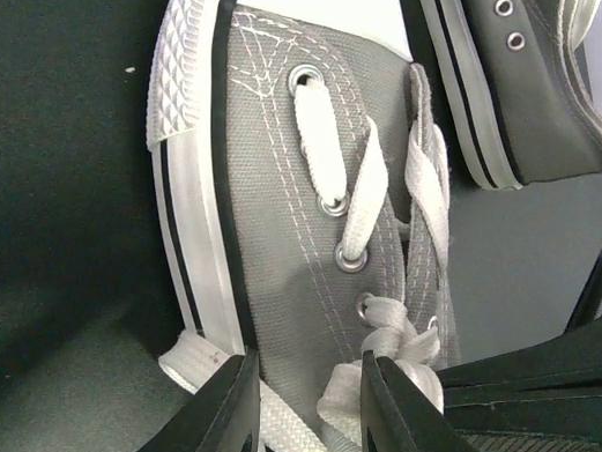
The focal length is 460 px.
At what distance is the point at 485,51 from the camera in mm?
231

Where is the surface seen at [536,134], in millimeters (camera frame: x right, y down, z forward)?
(124, -48, 234)

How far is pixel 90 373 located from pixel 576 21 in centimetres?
28.1

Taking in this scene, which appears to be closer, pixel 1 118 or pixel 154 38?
pixel 1 118

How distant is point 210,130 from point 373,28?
5.8cm

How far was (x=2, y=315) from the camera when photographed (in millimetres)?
100

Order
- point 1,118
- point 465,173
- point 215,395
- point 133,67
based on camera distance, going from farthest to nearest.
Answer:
point 465,173 > point 133,67 > point 1,118 > point 215,395

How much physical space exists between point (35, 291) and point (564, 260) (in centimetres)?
42.8

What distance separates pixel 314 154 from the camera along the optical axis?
4.63 inches

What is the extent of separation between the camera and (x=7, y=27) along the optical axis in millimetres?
104

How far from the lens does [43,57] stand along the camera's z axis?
0.358ft

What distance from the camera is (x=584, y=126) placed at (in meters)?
0.227

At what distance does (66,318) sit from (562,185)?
17.12 inches

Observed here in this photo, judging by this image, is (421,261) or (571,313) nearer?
(421,261)

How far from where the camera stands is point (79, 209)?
113 mm

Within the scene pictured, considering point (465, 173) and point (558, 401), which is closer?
point (558, 401)

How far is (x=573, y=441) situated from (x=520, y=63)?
0.640ft

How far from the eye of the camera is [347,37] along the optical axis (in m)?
0.124

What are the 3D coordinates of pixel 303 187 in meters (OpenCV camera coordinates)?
(0.001, -0.010, 0.122)

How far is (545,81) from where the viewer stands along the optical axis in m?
0.224

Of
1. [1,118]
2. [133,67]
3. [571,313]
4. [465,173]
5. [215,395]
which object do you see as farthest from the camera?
[571,313]

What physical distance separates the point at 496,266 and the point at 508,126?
0.099 m

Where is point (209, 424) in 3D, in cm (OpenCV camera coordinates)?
(-1.3, 2.8, 6.3)
